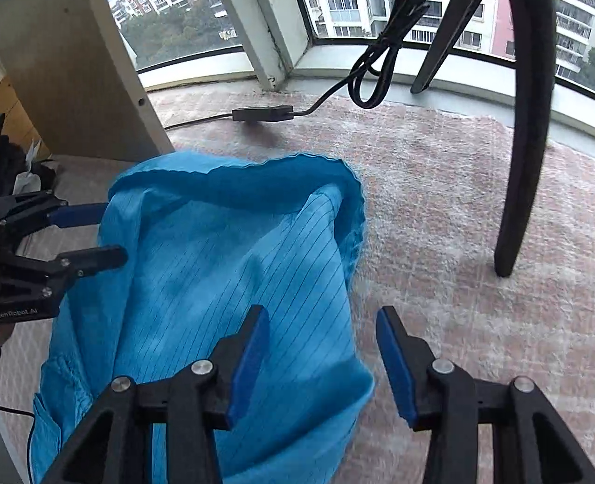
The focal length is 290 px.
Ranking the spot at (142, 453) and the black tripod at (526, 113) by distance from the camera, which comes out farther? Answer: the black tripod at (526, 113)
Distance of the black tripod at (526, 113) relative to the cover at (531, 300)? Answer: 0.118 m
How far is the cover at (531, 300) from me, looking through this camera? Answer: 0.137 m
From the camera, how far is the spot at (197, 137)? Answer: 0.295 m
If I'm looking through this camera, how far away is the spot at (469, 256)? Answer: 0.163 m
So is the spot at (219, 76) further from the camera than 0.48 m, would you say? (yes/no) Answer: no
